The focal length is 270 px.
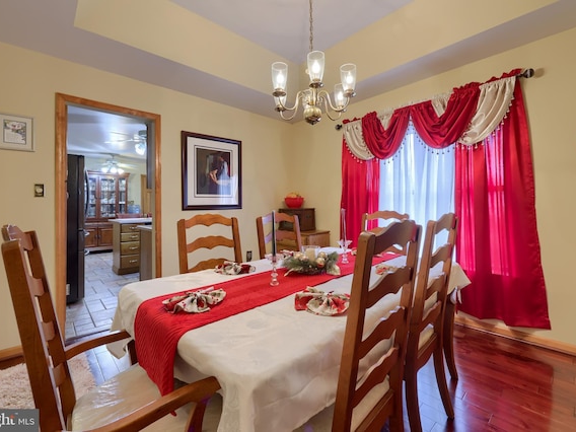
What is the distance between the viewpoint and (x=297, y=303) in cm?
110

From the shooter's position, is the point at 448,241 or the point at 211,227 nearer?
the point at 448,241

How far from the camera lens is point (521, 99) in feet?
7.07

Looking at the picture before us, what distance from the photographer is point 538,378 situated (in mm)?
1747

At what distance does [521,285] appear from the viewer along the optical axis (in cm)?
217

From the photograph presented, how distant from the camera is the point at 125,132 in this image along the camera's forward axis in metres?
4.82

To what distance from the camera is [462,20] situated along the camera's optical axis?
2.10 m

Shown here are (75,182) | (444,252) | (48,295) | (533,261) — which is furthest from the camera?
(75,182)

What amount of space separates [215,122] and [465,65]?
2.65 m

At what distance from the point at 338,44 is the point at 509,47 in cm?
158

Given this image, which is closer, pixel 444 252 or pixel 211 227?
pixel 444 252

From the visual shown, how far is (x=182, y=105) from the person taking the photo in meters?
3.00

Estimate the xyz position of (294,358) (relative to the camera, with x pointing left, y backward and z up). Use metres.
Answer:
(-0.02, -0.75, -0.39)

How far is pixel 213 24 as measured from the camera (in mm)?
2628

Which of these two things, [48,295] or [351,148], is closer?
[48,295]

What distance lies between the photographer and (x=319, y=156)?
12.1ft

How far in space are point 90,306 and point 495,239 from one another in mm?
4188

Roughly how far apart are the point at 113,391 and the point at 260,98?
2.97 metres

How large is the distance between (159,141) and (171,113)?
13.9 inches

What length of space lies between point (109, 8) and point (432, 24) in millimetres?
2574

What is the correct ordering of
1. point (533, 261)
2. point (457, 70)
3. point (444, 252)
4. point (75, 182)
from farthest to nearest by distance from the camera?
point (75, 182)
point (457, 70)
point (533, 261)
point (444, 252)

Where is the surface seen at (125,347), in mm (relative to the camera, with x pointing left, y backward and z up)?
(759, -1282, -614)

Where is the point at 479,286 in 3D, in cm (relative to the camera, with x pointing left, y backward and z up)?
(-169, -236, -62)
